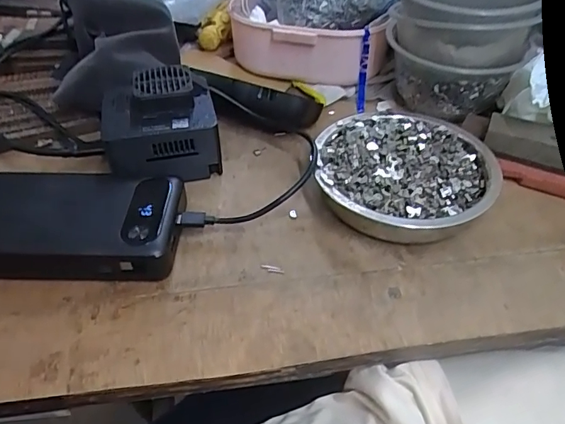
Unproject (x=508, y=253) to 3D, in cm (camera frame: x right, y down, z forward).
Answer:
(14.2, 2.6, 29.7)

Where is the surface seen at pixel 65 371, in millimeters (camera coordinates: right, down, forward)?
(-111, 81, 240)

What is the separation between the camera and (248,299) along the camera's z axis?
27.1cm

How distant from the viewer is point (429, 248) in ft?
0.975

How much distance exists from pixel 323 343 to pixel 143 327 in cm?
9.9

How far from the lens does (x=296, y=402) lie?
0.945 ft

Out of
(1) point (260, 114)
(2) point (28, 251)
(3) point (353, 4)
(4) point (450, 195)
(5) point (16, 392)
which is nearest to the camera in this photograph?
(5) point (16, 392)

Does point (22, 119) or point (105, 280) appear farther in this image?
point (22, 119)

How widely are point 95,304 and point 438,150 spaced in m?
0.244

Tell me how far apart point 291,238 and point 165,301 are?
0.087m

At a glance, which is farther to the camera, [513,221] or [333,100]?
[333,100]

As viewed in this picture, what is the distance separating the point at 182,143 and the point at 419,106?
196mm

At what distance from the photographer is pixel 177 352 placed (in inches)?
9.79

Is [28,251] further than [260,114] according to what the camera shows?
No

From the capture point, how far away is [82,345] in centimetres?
25.1

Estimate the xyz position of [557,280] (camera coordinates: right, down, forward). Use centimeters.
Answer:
(16.5, 4.1, 28.3)

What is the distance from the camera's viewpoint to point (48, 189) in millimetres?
299

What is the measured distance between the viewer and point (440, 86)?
36.4cm

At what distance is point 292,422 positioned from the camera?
272 mm

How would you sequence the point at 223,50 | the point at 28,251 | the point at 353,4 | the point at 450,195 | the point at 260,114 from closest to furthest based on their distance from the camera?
the point at 28,251 < the point at 450,195 < the point at 260,114 < the point at 353,4 < the point at 223,50

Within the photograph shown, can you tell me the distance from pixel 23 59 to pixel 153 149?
0.215m

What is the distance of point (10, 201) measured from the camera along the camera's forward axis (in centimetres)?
29.4

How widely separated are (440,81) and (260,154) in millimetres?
149
